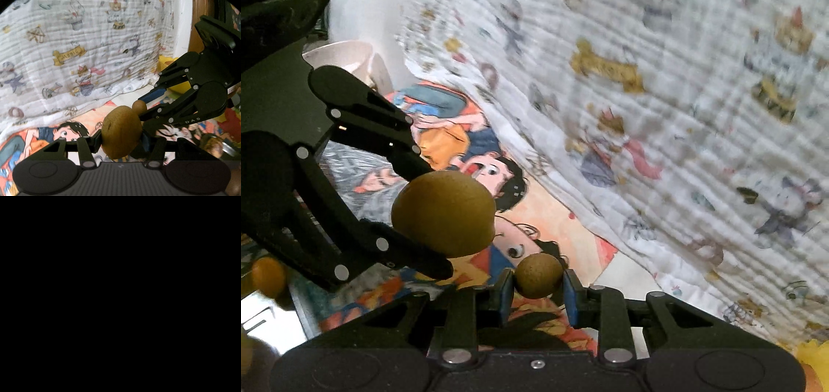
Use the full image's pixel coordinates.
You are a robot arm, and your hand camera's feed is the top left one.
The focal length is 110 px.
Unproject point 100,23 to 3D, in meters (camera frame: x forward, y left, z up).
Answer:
(0.189, 0.046, 0.174)

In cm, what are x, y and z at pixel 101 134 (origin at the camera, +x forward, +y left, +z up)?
(13.7, 2.6, -3.8)

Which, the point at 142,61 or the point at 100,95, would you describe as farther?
the point at 142,61

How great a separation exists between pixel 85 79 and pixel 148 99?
0.481 feet

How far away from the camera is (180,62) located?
16.7cm

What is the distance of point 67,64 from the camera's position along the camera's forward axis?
192 millimetres

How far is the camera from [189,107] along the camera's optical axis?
119 mm

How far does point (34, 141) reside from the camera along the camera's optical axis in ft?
0.577

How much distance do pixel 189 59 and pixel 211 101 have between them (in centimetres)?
9.4

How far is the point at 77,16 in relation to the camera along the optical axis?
0.149m

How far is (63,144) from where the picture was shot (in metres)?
0.083

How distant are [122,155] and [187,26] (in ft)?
1.951

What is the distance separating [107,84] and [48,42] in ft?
0.619

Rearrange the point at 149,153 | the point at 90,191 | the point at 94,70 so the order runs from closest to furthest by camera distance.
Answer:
the point at 90,191, the point at 149,153, the point at 94,70

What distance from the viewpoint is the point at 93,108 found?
0.942ft

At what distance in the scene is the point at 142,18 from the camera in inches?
9.70

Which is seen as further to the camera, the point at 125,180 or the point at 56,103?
the point at 56,103
